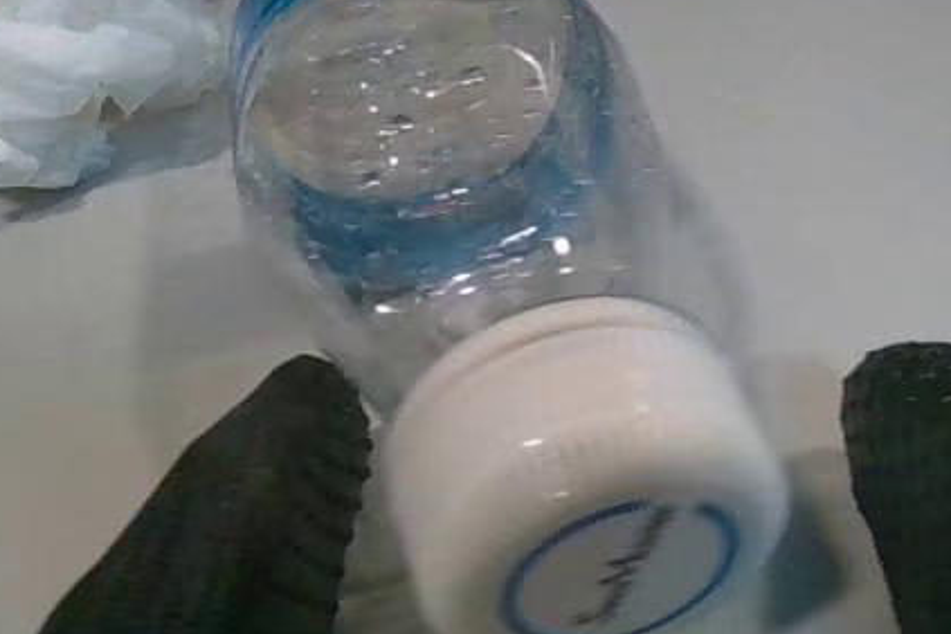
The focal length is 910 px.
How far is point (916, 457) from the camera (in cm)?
8.5
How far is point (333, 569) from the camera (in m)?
0.087
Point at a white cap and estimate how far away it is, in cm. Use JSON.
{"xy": [581, 475], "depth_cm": 6.7}
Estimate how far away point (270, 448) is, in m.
0.079
